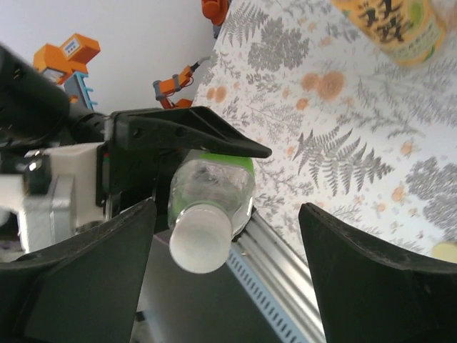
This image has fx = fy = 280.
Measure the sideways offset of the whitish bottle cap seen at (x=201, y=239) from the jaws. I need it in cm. left: 1.3 cm
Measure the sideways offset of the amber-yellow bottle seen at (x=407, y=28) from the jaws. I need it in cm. right: 17.8 cm
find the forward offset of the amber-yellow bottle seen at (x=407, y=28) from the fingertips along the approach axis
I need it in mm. ~207 mm
